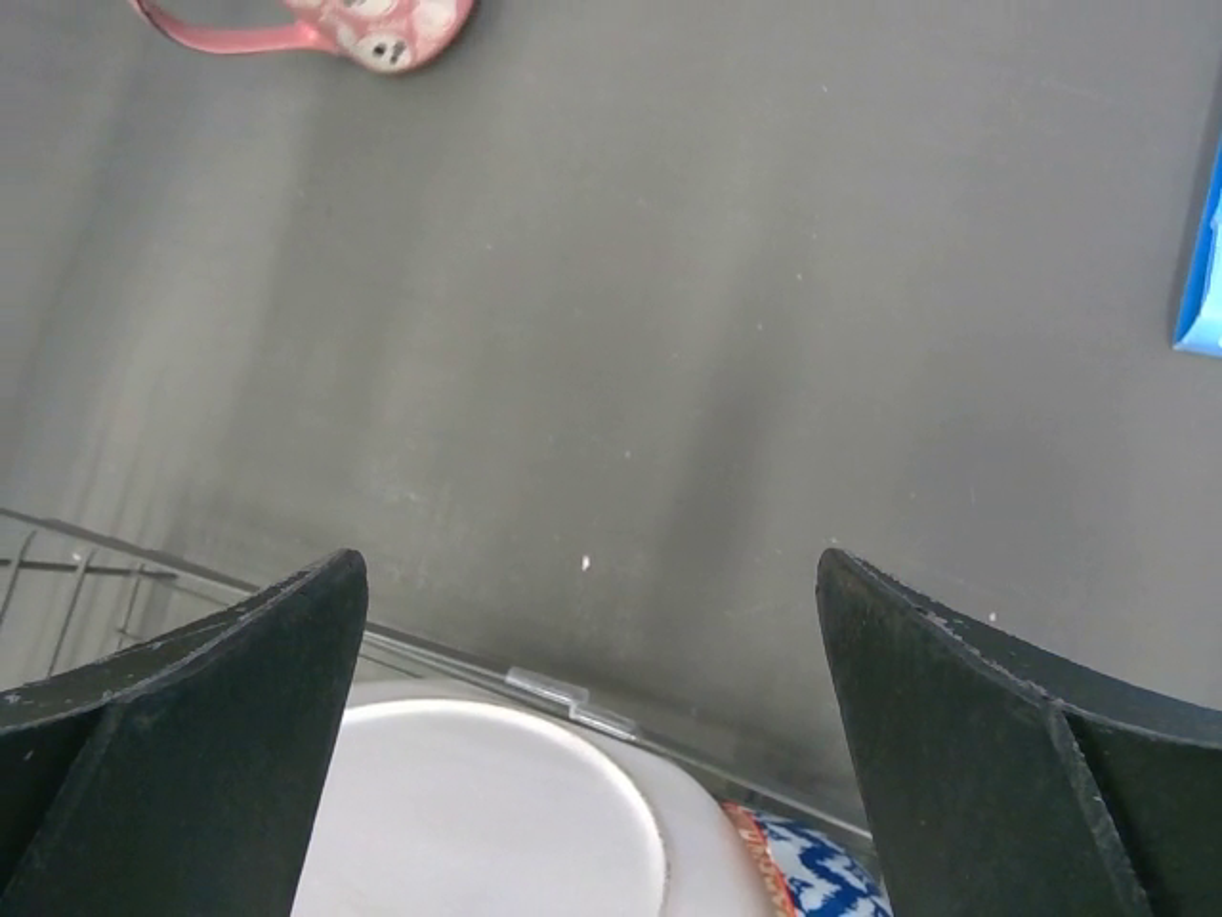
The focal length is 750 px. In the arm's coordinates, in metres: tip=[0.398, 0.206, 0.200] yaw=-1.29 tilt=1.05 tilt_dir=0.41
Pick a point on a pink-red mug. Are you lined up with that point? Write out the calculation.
Pink-red mug: at (392, 37)
Spot straight below the gripper: (685, 580)
Offset right in the picture ≈ -0.131 m
Offset up in the picture ≈ 0.250 m
Picture right, in the arm's axes = (cos(yaw), sin(yaw)) = (cos(-1.29), sin(-1.29)) = (0.277, -0.961)
Picture up, in the arm's axes = (-sin(yaw), cos(yaw)) = (0.961, 0.277)
Move = offset right × picture right + offset up × picture up = -0.131 × (0.277, -0.961) + 0.250 × (0.961, 0.277) = (0.204, 0.195) m
New position = tip + move = (0.398, 0.206) + (0.204, 0.195) = (0.602, 0.401) m
Distance to move = √(0.204² + 0.195²) = 0.282 m
Lined up (within 0.02 m)? 0.282 ≥ 0.02, so no
